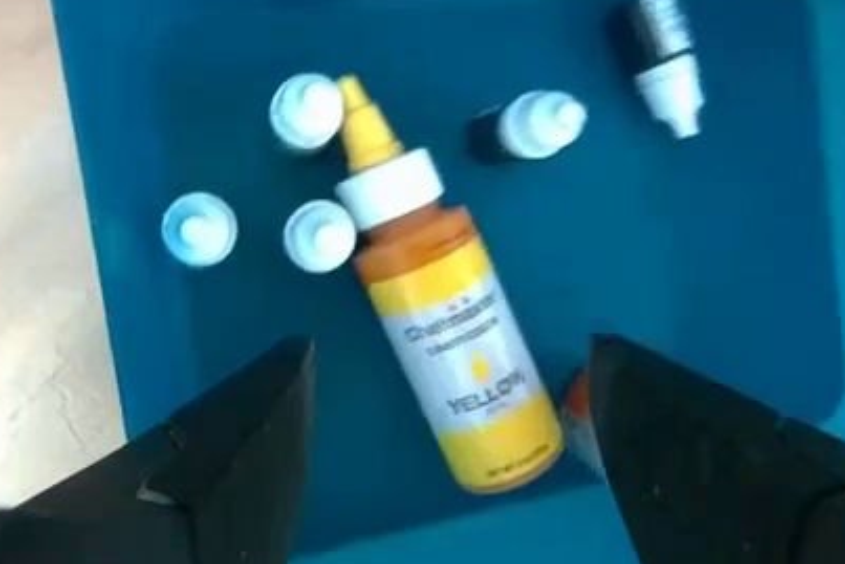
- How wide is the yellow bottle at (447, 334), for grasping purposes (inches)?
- I'd estimate 1.3 inches.
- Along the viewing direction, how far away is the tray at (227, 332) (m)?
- 0.204 metres from the camera.
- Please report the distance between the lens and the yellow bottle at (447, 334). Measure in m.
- Depth: 0.185 metres.
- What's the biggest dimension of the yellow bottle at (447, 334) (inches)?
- around 4.8 inches
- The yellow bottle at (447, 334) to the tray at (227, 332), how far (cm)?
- I'd say 6.7 centimetres.
